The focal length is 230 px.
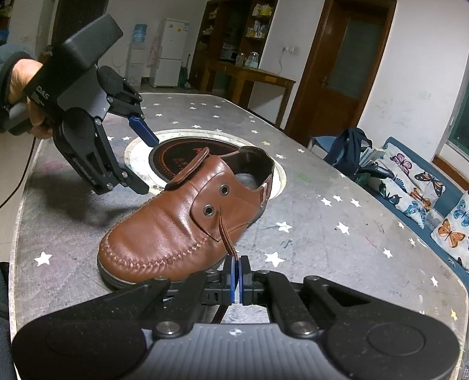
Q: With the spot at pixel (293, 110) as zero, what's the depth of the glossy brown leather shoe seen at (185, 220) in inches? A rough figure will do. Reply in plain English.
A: Depth difference is -91 inches.
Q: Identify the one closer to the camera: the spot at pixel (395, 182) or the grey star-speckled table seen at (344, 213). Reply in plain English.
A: The grey star-speckled table seen at (344, 213) is in front.
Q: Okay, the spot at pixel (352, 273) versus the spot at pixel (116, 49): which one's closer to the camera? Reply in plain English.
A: Going with the spot at pixel (352, 273).
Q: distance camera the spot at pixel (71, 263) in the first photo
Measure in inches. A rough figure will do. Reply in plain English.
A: I'd say 7 inches.
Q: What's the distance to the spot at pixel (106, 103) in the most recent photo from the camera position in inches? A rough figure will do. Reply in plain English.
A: The camera is 8 inches from the spot at pixel (106, 103) in the most recent photo.
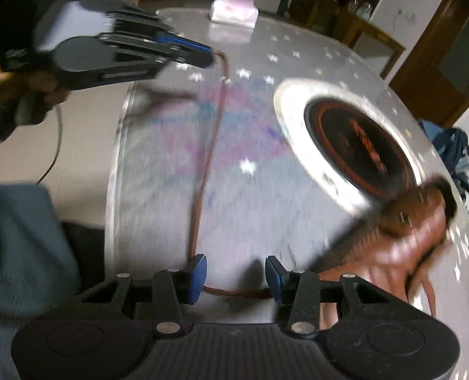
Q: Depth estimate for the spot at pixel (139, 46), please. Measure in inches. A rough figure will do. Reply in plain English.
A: It's roughly 6 inches from the lens.
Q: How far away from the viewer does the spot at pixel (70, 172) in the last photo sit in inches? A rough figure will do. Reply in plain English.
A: Around 39 inches.
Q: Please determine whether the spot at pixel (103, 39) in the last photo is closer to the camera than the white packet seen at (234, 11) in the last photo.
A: yes
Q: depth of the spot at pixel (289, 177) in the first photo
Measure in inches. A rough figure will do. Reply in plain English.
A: Depth: 18 inches.
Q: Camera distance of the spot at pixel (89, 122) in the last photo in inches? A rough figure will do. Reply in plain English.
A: Depth: 47 inches.
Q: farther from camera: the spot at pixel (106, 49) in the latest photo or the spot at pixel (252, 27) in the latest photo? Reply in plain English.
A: The spot at pixel (252, 27) in the latest photo sits farther back.
